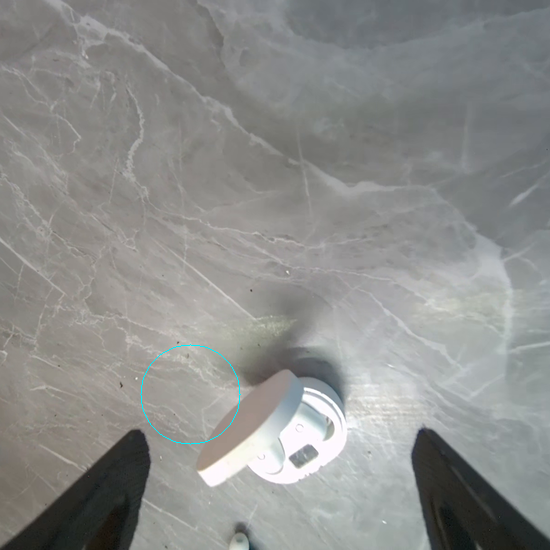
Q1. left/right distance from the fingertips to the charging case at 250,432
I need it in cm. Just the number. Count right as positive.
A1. -1.0

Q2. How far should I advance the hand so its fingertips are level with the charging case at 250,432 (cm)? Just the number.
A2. 1.9

